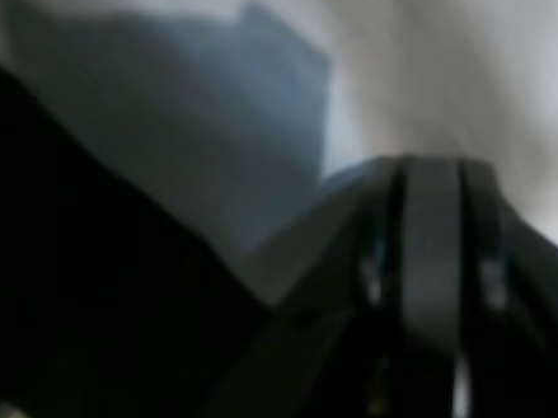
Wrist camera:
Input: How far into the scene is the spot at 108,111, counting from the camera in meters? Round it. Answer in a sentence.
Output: The estimated depth of the spot at 108,111 from the camera is 0.13 m.
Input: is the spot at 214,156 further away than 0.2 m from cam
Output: Nope
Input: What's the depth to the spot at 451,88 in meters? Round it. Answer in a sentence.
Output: The spot at 451,88 sits 0.12 m from the camera.
